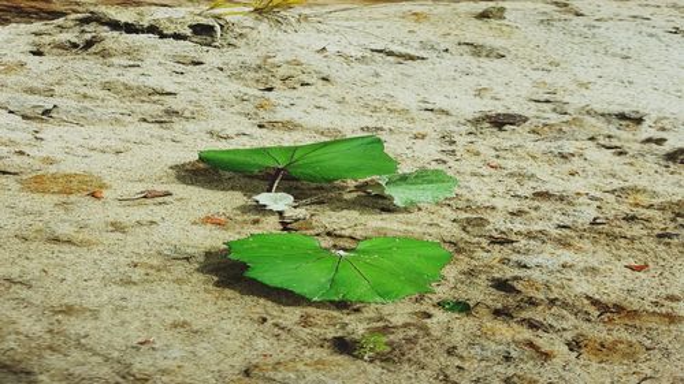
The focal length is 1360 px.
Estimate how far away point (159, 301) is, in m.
0.441
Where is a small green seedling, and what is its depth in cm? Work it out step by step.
Location: (334, 168)
Edge pixels: (200, 157), (457, 182)
Span in pixels = √((457 - 200)² + (182 - 157)²) = 258 px
Actual span ≈ 10.4 cm
Distance = focal length · actual span / span in pixels = 1360 · 10.4 / 258 = 54.8 cm
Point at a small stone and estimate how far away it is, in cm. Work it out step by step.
Location: (504, 119)
Edge pixels: (476, 119), (528, 119)
Span in pixels = 528 - 476 = 52 px
Actual span ≈ 2.5 cm
Distance = focal length · actual span / span in pixels = 1360 · 2.5 / 52 = 65.4 cm
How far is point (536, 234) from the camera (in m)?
0.521
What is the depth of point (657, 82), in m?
0.746
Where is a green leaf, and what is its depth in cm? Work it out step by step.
Location: (342, 267)
Edge pixels: (230, 256), (441, 269)
Span in pixels = √((441 - 230)² + (269 - 256)²) = 211 px
Actual span ≈ 7.1 cm
Distance = focal length · actual span / span in pixels = 1360 · 7.1 / 211 = 45.8 cm
